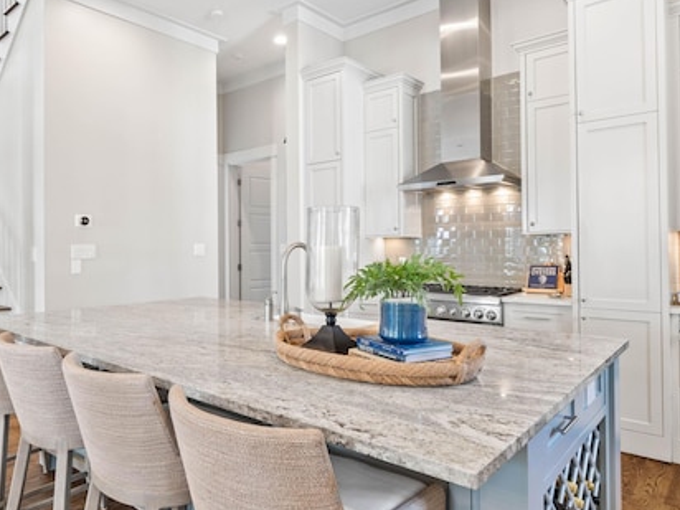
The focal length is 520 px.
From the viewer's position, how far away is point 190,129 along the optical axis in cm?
468

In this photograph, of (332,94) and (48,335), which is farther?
(332,94)

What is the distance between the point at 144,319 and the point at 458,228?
9.05 feet

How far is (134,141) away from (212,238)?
115 centimetres

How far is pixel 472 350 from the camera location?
4.43 feet

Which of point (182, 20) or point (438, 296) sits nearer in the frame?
point (438, 296)

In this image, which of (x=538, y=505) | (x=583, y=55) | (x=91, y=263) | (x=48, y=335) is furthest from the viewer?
(x=91, y=263)

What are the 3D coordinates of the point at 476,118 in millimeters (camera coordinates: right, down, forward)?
(987, -1012, 3958)

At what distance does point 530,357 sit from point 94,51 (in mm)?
3914

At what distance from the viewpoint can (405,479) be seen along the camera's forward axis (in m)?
1.22

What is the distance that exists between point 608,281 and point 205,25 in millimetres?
3846

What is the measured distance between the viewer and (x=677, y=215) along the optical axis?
3.12 metres

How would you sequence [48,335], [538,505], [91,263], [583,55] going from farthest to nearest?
[91,263]
[583,55]
[48,335]
[538,505]

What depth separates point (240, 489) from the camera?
966mm

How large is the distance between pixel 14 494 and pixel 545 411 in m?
1.94

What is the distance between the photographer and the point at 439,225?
14.4 feet

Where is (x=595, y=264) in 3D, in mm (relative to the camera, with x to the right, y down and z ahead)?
(1462, 56, 3184)

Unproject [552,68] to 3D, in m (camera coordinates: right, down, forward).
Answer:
(1.37, -1.23, 3.57)

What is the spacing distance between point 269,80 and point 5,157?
9.32 feet

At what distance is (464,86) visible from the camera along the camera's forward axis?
13.2 feet

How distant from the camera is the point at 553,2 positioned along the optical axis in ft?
12.7

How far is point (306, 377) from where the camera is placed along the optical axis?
1.36 m

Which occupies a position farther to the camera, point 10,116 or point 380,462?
point 10,116
